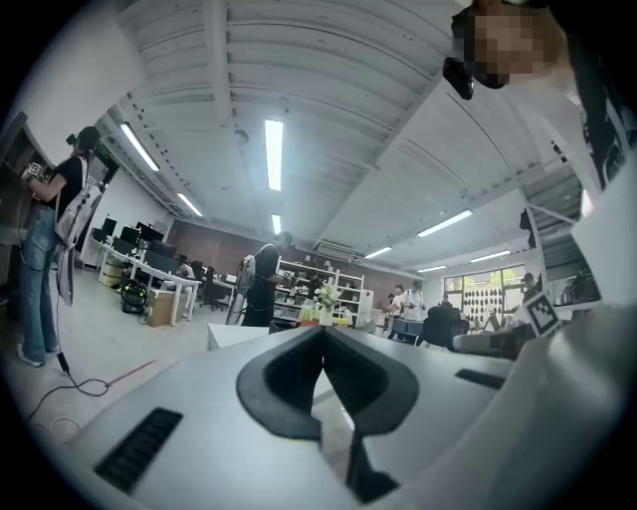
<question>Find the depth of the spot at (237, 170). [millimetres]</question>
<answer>Roughly 2427 millimetres.</answer>
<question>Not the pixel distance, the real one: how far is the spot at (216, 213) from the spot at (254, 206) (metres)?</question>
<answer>~1.734 metres</answer>
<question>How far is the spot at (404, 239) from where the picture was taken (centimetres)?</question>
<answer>Close to 362.7 centimetres.</answer>
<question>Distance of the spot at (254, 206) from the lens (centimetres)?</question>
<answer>Its depth is about 368.8 centimetres.</answer>
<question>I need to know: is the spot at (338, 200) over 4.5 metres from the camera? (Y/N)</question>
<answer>N.</answer>
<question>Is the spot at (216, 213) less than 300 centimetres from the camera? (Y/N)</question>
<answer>N.</answer>
